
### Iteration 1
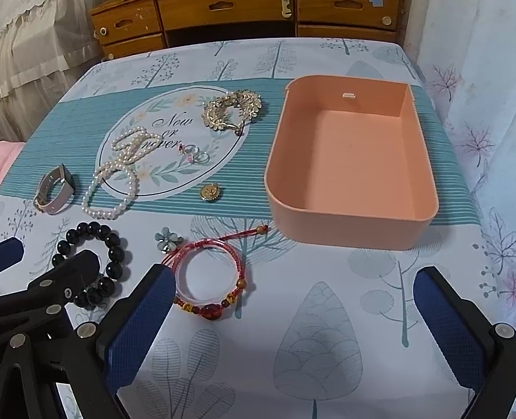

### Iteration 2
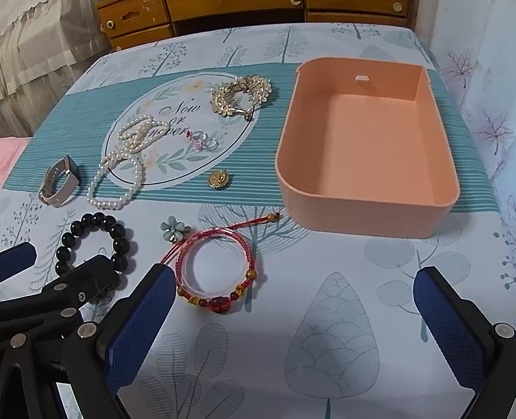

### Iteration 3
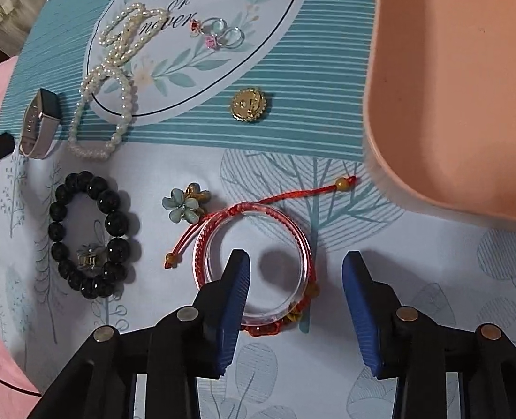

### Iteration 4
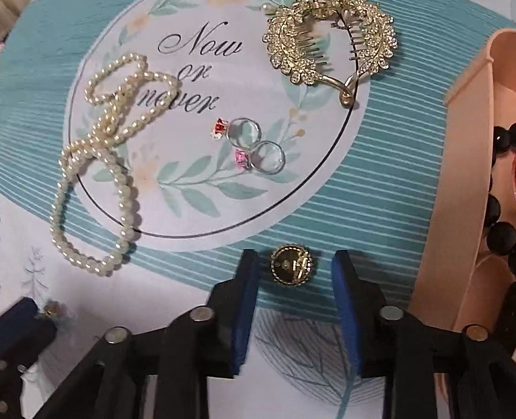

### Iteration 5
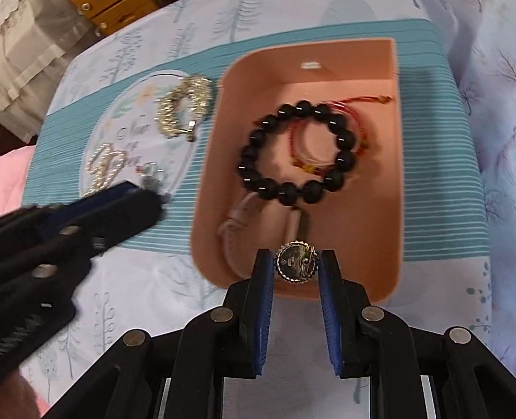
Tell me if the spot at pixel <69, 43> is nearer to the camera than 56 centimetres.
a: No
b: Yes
a
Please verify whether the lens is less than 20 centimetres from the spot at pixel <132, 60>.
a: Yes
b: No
b
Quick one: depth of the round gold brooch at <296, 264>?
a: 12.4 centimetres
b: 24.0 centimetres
a
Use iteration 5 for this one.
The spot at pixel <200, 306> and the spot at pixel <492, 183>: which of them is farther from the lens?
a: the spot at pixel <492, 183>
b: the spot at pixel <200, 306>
a
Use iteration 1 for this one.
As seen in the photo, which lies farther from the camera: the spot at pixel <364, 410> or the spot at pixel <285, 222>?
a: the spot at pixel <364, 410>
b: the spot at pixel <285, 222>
b
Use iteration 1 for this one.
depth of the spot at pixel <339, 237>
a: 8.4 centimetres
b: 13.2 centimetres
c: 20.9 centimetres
c
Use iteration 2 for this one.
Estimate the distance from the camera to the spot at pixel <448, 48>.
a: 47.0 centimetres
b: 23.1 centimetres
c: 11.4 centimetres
a
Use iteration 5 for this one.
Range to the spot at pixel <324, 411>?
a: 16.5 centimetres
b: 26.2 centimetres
a
